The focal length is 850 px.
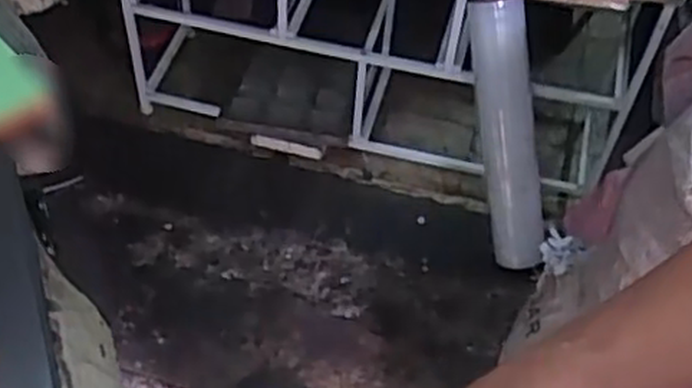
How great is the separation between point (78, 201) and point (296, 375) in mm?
598

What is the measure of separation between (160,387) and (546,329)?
680 mm

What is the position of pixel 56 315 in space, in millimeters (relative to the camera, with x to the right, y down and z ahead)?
(-205, 86, 591)

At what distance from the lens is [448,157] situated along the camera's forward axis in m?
1.87

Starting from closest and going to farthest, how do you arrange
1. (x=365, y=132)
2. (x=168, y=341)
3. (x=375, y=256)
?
(x=168, y=341) → (x=375, y=256) → (x=365, y=132)

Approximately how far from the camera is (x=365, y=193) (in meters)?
1.83

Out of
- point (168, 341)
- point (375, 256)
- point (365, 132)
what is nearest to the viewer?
point (168, 341)

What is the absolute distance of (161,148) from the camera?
1.88 m

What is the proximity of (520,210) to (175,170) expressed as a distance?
0.74 m

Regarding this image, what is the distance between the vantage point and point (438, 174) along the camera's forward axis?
6.118 ft

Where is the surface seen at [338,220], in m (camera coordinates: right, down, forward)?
(-0.017, 0.056, 1.779)

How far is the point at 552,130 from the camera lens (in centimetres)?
198.3

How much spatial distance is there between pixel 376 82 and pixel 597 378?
58.72 inches

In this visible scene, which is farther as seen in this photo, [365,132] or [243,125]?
[365,132]

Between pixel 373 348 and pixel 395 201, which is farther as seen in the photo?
pixel 395 201

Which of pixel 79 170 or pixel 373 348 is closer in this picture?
pixel 373 348

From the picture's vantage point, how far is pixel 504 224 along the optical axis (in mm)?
1634

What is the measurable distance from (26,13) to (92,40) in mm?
1017

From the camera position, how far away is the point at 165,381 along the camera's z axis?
150.8 centimetres

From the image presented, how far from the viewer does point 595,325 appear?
16.61 inches

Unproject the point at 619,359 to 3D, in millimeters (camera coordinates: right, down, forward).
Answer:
(130, 79, 409)

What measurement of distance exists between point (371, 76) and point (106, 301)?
734mm

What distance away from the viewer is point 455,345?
5.253 feet
